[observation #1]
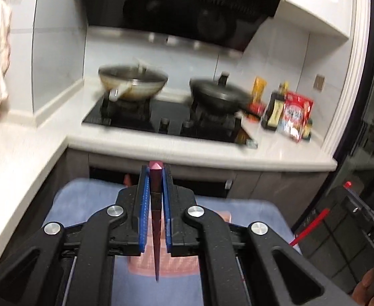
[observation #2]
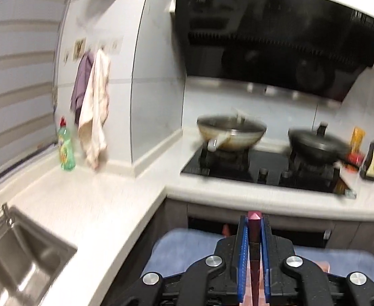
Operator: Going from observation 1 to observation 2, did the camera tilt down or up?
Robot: Up.
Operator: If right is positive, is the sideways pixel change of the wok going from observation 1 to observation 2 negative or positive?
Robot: Positive.
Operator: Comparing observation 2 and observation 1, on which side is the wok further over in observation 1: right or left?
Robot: Left.
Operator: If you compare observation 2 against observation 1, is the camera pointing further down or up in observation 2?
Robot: Up.
